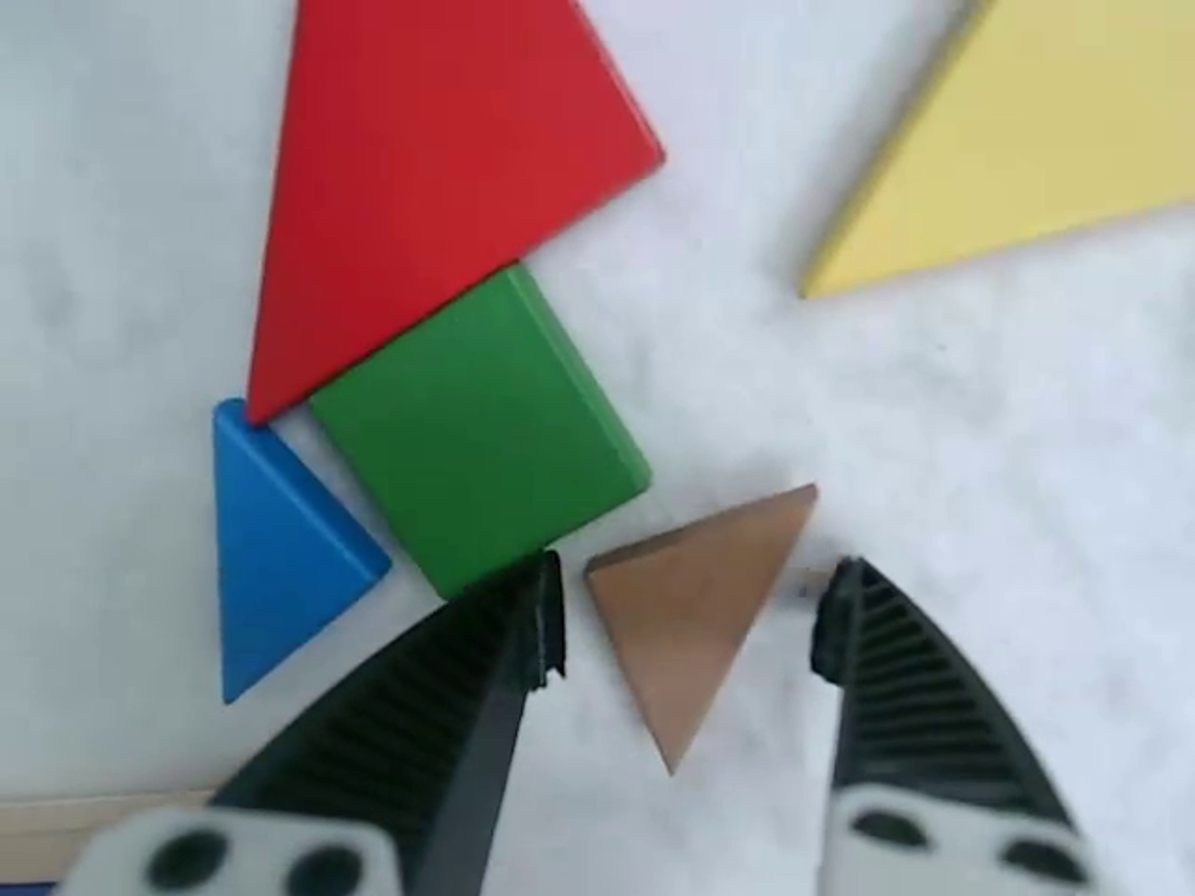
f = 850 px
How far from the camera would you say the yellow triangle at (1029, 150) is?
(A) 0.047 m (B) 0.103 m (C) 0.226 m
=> B
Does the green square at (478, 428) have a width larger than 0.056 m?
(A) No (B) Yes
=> A
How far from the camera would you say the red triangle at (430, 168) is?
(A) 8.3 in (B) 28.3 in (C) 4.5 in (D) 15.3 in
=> C
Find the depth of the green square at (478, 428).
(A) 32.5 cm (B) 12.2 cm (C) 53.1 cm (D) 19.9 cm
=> B
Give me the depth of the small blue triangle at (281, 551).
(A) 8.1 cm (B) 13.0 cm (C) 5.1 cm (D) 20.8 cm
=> B
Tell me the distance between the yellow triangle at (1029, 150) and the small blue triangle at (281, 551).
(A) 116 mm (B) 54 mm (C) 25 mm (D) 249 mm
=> A
